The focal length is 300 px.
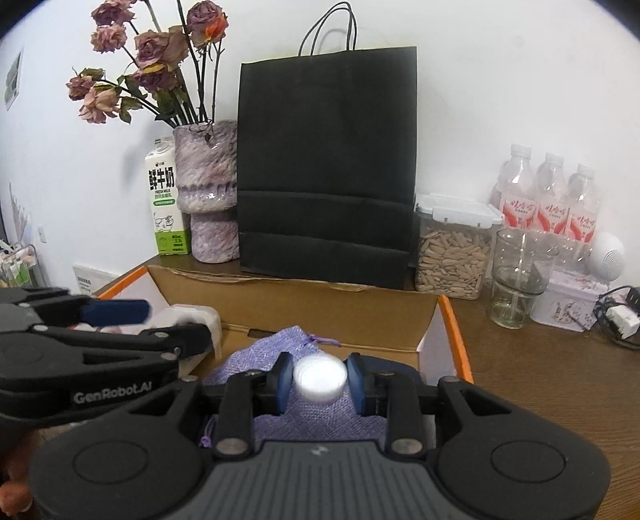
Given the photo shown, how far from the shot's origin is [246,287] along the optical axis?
0.296 m

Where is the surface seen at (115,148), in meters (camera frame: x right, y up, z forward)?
(-0.565, 0.386, 0.601)

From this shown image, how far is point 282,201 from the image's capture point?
404mm

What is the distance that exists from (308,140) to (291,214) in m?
0.108

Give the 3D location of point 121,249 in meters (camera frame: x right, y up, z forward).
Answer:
(-0.616, 0.121, 0.761)

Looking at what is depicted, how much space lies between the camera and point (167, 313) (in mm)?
270

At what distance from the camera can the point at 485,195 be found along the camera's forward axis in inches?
16.01

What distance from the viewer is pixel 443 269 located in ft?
1.238

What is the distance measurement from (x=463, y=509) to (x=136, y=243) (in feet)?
2.926

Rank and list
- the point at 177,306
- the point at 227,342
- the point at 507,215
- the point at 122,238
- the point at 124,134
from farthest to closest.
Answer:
the point at 122,238 > the point at 124,134 > the point at 507,215 > the point at 227,342 > the point at 177,306

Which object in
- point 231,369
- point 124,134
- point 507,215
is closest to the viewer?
point 231,369

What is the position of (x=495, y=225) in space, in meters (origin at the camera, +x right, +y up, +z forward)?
(0.223, 0.081, 0.327)

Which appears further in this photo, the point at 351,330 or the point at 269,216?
the point at 269,216

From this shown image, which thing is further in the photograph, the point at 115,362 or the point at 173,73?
the point at 173,73

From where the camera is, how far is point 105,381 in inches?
3.13

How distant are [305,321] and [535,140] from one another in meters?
0.441

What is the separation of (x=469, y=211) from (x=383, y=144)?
0.136 meters

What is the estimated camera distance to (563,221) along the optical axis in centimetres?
32.9

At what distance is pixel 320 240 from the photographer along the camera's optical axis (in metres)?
0.410

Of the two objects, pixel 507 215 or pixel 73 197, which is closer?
pixel 507 215

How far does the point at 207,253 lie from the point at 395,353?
1.190 feet

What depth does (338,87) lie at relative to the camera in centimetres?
31.0

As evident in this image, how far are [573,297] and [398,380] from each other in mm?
372
